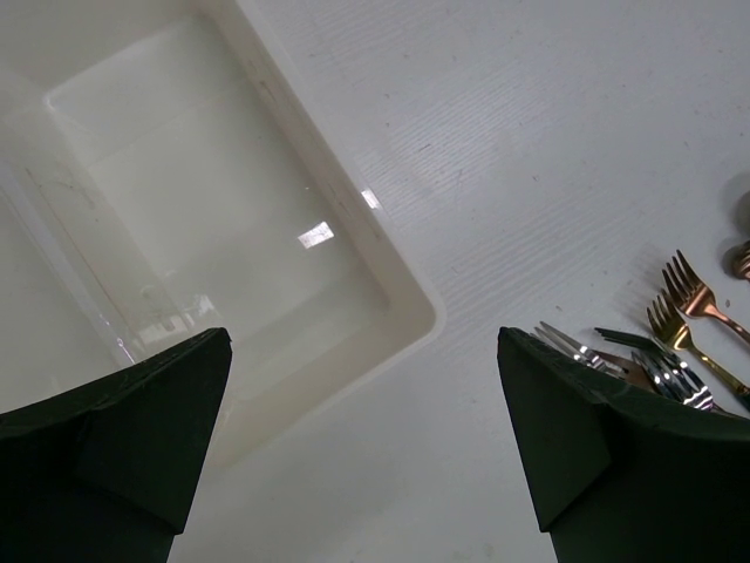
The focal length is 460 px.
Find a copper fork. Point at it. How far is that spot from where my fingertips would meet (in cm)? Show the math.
Where the fingertips would meet: at (360, 338), depth ≈ 14.9 cm
Copper fork: at (691, 296), depth ≈ 32.6 cm
Forward = object depth - fingertip depth = 32.6 - 14.9 = 17.7 cm
Right of the fingertips ≈ 23.1 cm
Down from the fingertips ≈ -1.0 cm
Total distance = √(forward² + right² + down²) = √(17.7² + 23.1² + (-1.0)²) = 29.1 cm
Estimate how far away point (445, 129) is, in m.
0.317
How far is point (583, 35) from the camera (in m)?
0.326
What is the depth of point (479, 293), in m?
0.319
